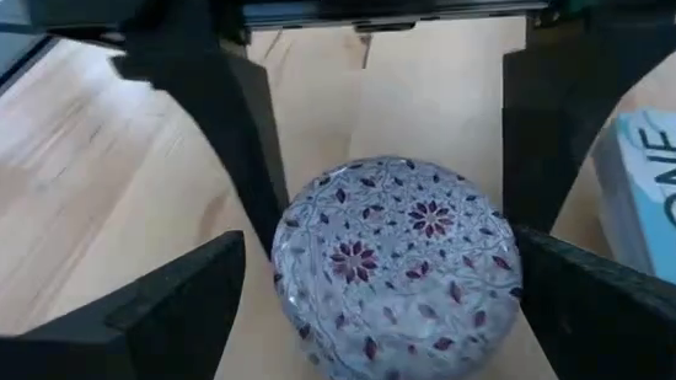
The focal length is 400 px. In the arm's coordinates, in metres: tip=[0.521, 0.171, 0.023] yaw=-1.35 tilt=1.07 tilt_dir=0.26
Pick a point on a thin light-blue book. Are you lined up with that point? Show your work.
Thin light-blue book: at (665, 151)
Going straight down, the gripper lands at: (379, 247)
Gap right in the picture ≈ 0.091 m
Gap up in the picture ≈ 0.031 m
Picture right, in the arm's axes = (cos(yaw), sin(yaw)) = (cos(-1.35), sin(-1.35)) = (0.219, -0.976)
Picture up, in the arm's axes = (-sin(yaw), cos(yaw)) = (0.976, 0.219)
Move = gap right * picture right + gap up * picture up = 0.091 * (0.219, -0.976) + 0.031 * (0.976, 0.219) = (0.050, -0.082) m
New position = tip + move = (0.521, 0.171) + (0.050, -0.082) = (0.571, 0.089) m
Length of the move = sqrt(0.050^2 + (-0.082)^2) = 0.096 m
Lined up (within 0.02 m)? 0.096 >= 0.02, so no
